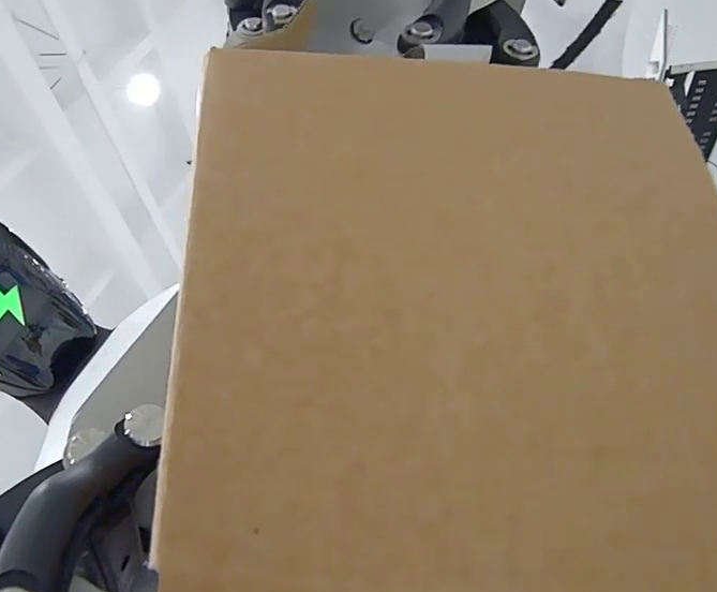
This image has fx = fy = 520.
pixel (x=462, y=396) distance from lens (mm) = 62
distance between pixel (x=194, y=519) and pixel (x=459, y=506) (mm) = 27
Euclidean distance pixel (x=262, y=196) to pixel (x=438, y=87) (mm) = 37
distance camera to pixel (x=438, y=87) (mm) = 87
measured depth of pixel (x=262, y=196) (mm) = 69
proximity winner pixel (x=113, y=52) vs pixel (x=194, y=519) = pixel (x=194, y=519)
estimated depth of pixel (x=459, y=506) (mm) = 56
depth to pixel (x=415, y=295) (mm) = 67
